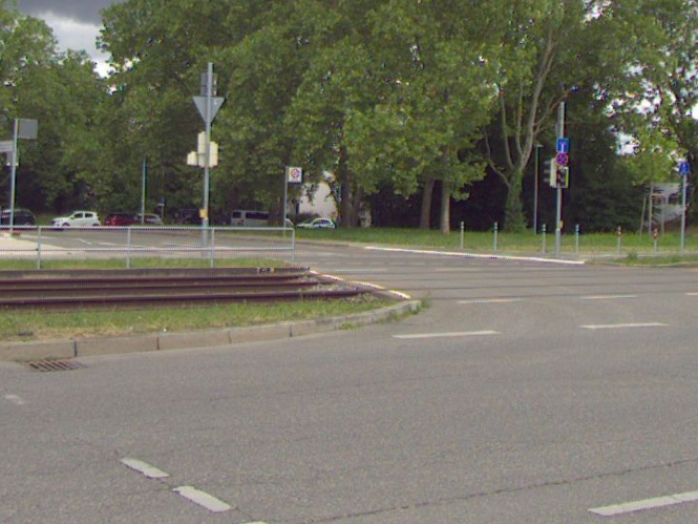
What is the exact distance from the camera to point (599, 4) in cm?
5758

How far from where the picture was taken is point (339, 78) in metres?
43.6

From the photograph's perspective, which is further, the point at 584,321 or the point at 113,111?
the point at 113,111

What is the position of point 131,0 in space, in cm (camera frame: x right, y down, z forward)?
(-1337, -1542, 6166)

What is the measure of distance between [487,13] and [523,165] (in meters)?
19.4

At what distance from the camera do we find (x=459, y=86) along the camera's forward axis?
43.1 m

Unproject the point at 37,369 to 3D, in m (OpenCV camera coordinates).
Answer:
(-2.66, 0.88, 8.61)

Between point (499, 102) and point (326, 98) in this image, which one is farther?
point (499, 102)

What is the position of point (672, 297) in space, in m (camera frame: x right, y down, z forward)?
(5.10, 0.51, 17.47)

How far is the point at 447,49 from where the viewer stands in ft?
146

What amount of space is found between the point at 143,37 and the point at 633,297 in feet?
153

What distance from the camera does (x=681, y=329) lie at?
13076 millimetres

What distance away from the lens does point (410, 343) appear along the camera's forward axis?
1107 centimetres

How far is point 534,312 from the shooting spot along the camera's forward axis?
14.2 m

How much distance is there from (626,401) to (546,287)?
1114 centimetres

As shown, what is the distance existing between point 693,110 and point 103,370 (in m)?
54.8

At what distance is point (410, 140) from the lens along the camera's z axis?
42.4 metres

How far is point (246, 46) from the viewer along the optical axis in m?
48.4

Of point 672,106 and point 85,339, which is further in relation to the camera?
point 672,106

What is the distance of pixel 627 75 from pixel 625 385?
51430 mm

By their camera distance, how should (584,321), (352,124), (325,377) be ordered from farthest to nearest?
(352,124), (584,321), (325,377)

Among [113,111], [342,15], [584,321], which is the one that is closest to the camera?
[584,321]

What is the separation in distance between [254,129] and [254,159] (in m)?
2.33
